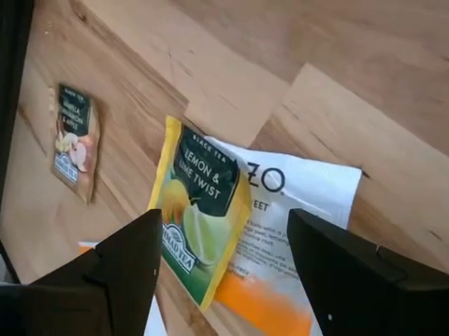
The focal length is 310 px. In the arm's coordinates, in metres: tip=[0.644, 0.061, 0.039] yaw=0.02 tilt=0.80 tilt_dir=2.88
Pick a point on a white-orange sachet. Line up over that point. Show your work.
White-orange sachet: at (268, 243)
Where the gripper would land: (269, 208)
Gap right in the image ≈ 0.000 m
Gap up in the image ≈ -0.015 m
Image right, in the arm's axes = (cos(yaw), sin(yaw)) = (cos(0.02), sin(0.02)) = (1.000, 0.020)
Image up, in the arm's axes = (-sin(yaw), cos(yaw)) = (-0.020, 1.000)
Move = gap right · image right + gap up · image up = 0.000 · (1.000, 0.020) + (-0.015) · (-0.020, 1.000) = (0.000, -0.015) m
Goal = tip + move = (0.644, 0.061) + (0.000, -0.015) = (0.644, 0.046) m
Distance to move = √(0.000² + (-0.015)²) = 0.015 m
Lined up already (within 0.02 m)? 0.015 < 0.02, so yes
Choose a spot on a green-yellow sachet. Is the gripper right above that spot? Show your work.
Green-yellow sachet: at (198, 222)
Where the gripper would land: (269, 208)
Gap right in the image ≈ -0.034 m
Gap up in the image ≈ -0.013 m
Image right, in the arm's axes = (cos(yaw), sin(yaw)) = (cos(0.02), sin(0.02)) = (1.000, 0.020)
Image up, in the arm's axes = (-sin(yaw), cos(yaw)) = (-0.020, 1.000)
Move = gap right · image right + gap up · image up = -0.034 · (1.000, 0.020) + (-0.013) · (-0.020, 1.000) = (-0.034, -0.014) m
Goal = tip + move = (0.644, 0.061) + (-0.034, -0.014) = (0.610, 0.047) m
Distance to move = √((-0.034)² + (-0.014)²) = 0.037 m
Lined up (within 0.02 m)? 0.037 ≥ 0.02, so no
